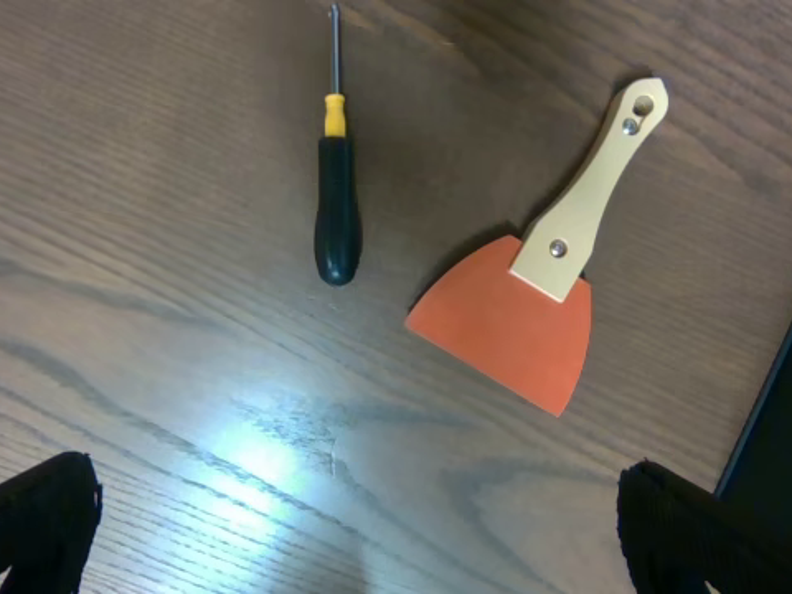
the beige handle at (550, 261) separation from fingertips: 0.217 m
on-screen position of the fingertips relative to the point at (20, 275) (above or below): below
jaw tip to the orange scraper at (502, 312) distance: 0.203 m
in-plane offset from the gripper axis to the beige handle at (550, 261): right by 0.099 m, down by 0.034 m
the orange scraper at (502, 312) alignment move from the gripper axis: right by 0.074 m, down by 0.059 m
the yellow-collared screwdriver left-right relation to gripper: left
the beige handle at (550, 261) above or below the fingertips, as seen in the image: above
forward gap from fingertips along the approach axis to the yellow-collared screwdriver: 0.191 m
